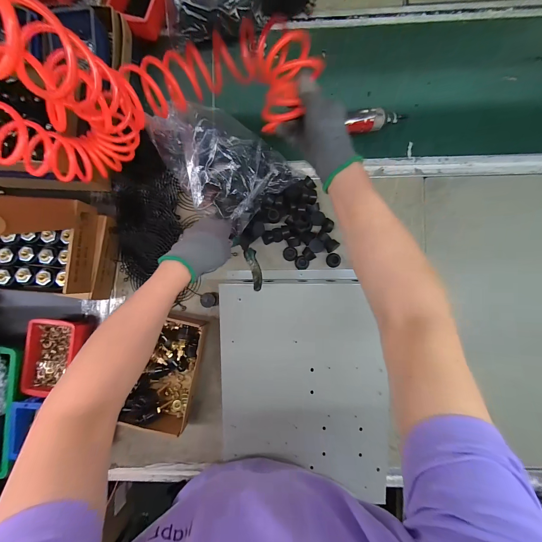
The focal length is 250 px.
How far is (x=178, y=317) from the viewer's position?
0.48m

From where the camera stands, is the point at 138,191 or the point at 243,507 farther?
the point at 138,191

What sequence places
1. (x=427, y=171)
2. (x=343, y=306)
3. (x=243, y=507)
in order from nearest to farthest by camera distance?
(x=243, y=507) → (x=343, y=306) → (x=427, y=171)

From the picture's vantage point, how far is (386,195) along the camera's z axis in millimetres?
551

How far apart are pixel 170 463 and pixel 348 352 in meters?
0.45

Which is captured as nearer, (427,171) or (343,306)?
(343,306)

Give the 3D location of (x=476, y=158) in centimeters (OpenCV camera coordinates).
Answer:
(43.1, -23.6, 52.6)

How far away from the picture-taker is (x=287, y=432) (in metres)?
0.50

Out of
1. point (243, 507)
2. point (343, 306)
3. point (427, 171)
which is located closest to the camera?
point (243, 507)

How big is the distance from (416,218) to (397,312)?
356mm

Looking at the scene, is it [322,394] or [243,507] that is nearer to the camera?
[243,507]

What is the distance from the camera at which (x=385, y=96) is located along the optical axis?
54.1 cm

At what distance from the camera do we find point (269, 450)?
19.79 inches

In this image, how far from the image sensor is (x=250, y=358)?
49.0 cm

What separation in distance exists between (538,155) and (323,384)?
648 mm

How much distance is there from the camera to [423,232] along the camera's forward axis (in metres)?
0.53

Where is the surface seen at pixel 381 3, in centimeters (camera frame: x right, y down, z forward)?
(24.9, -60.5, 56.5)

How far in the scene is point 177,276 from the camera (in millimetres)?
310

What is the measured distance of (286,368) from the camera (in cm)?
48.6

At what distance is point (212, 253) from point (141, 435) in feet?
1.52

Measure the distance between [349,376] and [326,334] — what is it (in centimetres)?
9.3

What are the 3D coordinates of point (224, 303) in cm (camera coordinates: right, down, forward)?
(-8.8, 6.1, 47.8)

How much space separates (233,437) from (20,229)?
514 millimetres
